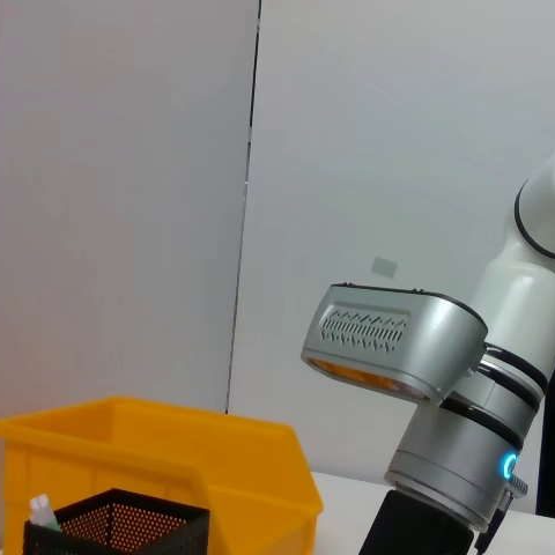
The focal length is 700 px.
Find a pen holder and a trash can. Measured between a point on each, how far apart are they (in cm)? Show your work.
Pen holder: at (115, 526), depth ≈ 43.3 cm
Trash can: at (148, 461), depth ≈ 47.5 cm
Gap in the image plane ≈ 3.0 cm
Depth gap = 47.5 - 43.3 = 4.2 cm
Distance = sqrt(gap in the image plane^2 + depth gap^2) = sqrt(3.0^2 + 4.2^2) = 5.2 cm
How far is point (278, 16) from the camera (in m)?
0.91
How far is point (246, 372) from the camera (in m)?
0.92
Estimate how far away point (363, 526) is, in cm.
70.5
